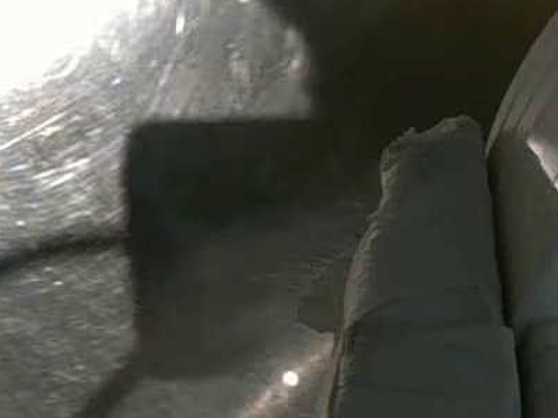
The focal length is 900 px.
Question: Report the point-to-point distance between the spot at pixel (2,277) and the spot at pixel (72,38). Report lengths in inches.
Answer: 2.0 inches

Question: distance from the spot at pixel (225,249) to the spot at pixel (70,256)? Report lengths in inches.
Answer: 1.2 inches

Question: Tell me the distance from the camera to the spot at pixel (393,84). Report lengths in inches.
Answer: 7.5 inches

Question: What depth does the camera see the spot at pixel (2,277) at? Report lengths in inches.
Answer: 7.5 inches

